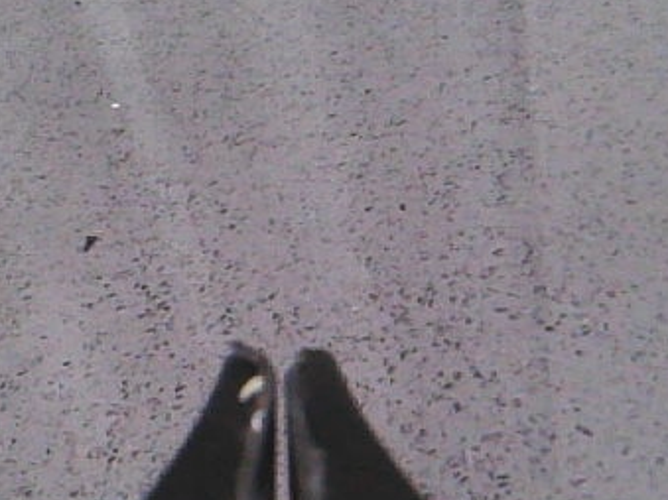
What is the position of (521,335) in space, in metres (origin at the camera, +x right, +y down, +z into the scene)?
(0.052, 0.024, 0.277)

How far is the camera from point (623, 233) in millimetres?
305

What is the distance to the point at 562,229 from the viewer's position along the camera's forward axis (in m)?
0.310

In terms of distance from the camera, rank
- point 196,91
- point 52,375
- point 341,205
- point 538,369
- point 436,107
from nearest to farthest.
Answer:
point 538,369
point 52,375
point 341,205
point 436,107
point 196,91

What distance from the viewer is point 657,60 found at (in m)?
0.379

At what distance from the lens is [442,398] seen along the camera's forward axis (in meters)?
0.264

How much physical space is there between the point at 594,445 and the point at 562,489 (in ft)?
0.050

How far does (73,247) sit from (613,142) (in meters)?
0.193

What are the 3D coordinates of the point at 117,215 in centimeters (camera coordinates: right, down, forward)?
(-8.0, -1.3, 35.2)

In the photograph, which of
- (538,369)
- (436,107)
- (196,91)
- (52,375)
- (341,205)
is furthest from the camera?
(196,91)

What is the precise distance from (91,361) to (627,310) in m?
0.157

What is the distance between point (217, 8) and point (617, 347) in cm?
29.1

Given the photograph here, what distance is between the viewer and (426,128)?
366 mm

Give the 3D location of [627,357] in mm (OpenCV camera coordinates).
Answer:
(78, 28, 266)

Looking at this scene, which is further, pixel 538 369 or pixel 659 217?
pixel 659 217

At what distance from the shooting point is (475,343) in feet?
0.912

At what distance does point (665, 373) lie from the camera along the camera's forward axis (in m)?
0.261

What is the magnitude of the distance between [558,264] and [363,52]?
0.163 metres

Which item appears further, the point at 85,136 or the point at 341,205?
the point at 85,136

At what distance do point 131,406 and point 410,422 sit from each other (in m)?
0.080

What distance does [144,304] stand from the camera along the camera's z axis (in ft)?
1.021

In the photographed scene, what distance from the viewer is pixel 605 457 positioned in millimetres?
244

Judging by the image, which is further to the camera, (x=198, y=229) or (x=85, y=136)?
(x=85, y=136)
